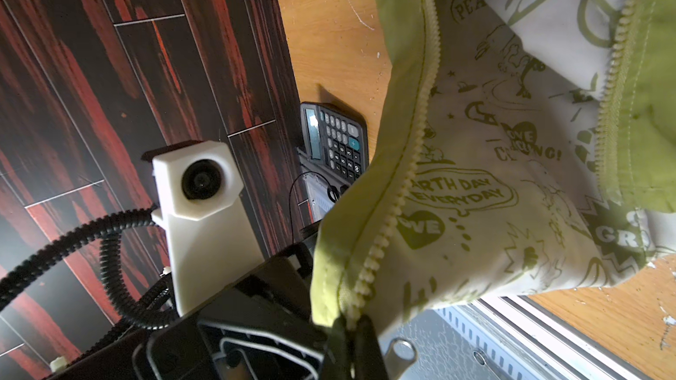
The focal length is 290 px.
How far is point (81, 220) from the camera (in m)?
0.532
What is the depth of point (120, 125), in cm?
52.8
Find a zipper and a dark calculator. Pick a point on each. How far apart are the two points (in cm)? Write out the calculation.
Zipper: at (363, 289), depth ≈ 8.6 cm
Dark calculator: at (334, 131), depth ≈ 48.5 cm
Gap in the image plane ≈ 8.9 cm
Depth gap = 48.5 - 8.6 = 39.9 cm
Distance = √(gap in the image plane² + depth gap²) = √(8.9² + 39.9²) = 40.9 cm
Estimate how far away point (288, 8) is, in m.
0.517
